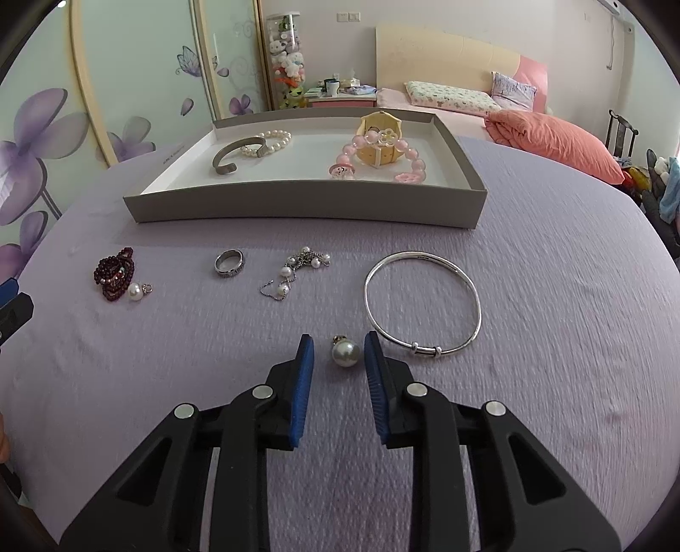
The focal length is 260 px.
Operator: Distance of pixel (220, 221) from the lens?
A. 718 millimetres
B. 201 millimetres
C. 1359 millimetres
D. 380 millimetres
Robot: B
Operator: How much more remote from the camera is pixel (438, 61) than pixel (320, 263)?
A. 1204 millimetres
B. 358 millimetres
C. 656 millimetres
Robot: A
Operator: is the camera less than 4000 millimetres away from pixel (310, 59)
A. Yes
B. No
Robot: A
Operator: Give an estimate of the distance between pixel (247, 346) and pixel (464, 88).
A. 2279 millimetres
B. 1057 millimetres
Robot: A
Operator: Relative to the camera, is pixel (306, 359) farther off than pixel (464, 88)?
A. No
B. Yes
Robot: A
